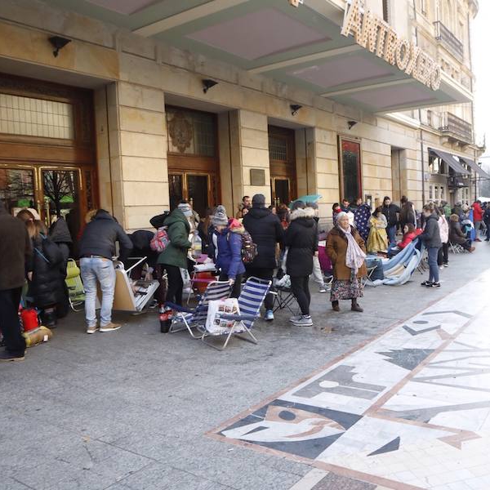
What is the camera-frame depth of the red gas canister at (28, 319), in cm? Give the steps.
Opposite edges: (27, 307), (32, 330)
Real size across the view ≈ 30.4 cm
Size in the image = √((32 − 27)² + (330 − 307)²) = 24 px
Focal length ≈ 500 px
Depth = focal length × real size ÷ size in the image = 500 × 30.4 ÷ 24 = 633.3 cm
